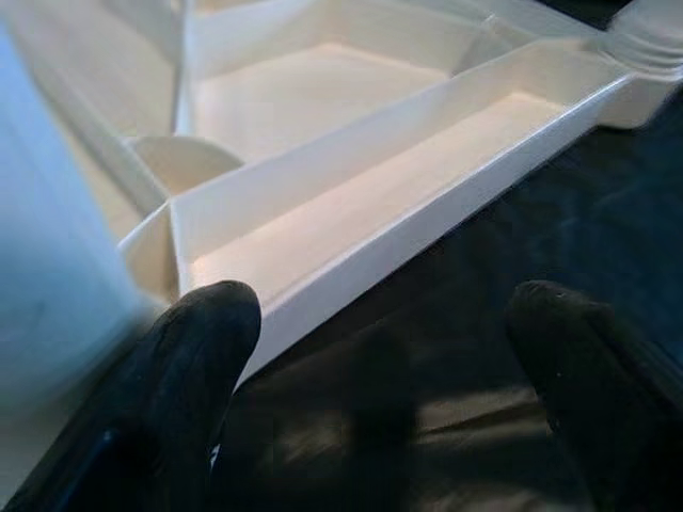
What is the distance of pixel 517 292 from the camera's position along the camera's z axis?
9.8 cm

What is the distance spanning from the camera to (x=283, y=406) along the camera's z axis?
0.14 metres

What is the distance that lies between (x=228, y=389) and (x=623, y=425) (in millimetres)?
67

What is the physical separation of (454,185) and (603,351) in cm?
12.7

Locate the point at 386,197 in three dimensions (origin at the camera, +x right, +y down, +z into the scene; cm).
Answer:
(2.0, -2.8, 21.0)

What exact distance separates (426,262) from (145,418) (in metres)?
0.14

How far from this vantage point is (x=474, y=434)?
142 mm

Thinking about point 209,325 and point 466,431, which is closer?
point 209,325

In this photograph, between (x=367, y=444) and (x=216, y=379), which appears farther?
(x=367, y=444)

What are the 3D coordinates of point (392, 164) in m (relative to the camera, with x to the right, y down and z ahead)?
(0.024, -0.047, 0.225)

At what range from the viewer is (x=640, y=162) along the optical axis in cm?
24.2

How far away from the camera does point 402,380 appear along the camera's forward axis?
0.500 feet

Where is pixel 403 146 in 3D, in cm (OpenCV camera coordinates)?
(3.1, -5.8, 23.1)

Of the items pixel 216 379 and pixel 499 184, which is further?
pixel 499 184

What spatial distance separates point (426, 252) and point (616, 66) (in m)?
0.19

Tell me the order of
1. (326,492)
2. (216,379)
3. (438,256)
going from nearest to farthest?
1. (216,379)
2. (326,492)
3. (438,256)

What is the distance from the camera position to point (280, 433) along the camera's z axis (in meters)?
0.14

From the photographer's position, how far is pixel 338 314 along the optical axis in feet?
0.52

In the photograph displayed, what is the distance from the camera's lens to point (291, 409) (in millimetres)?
143

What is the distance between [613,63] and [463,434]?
24.7 centimetres

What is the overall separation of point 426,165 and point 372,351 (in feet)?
0.36

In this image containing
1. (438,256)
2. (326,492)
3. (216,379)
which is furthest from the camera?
(438,256)

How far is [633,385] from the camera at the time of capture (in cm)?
6.6
